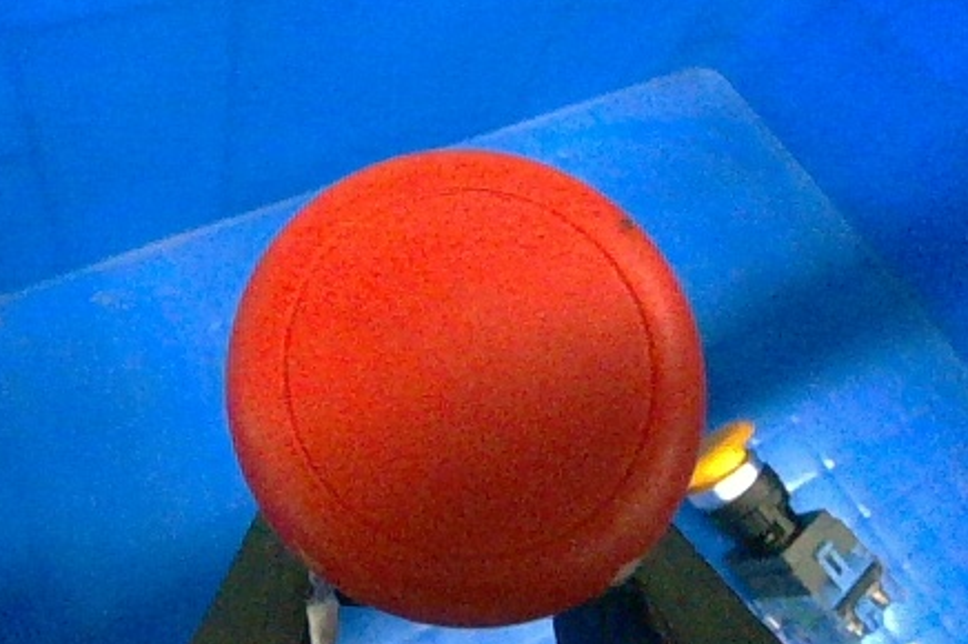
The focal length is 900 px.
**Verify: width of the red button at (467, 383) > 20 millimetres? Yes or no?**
yes

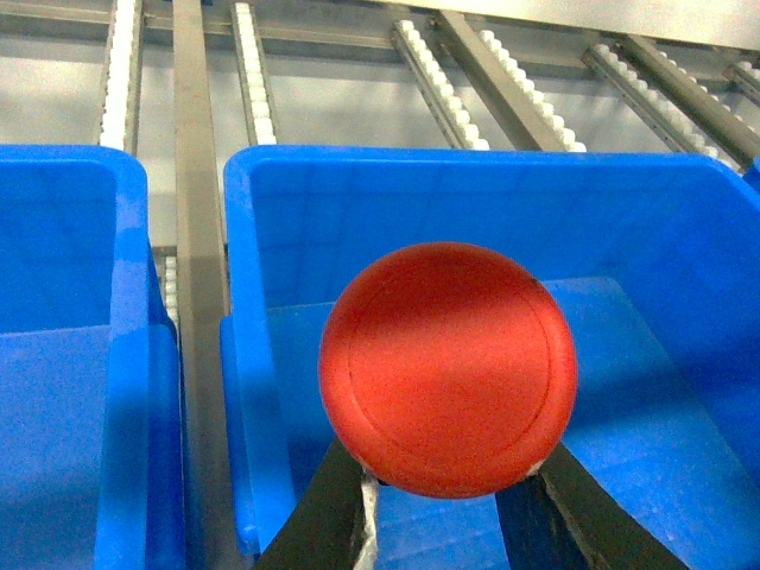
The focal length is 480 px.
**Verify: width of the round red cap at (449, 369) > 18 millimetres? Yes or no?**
yes

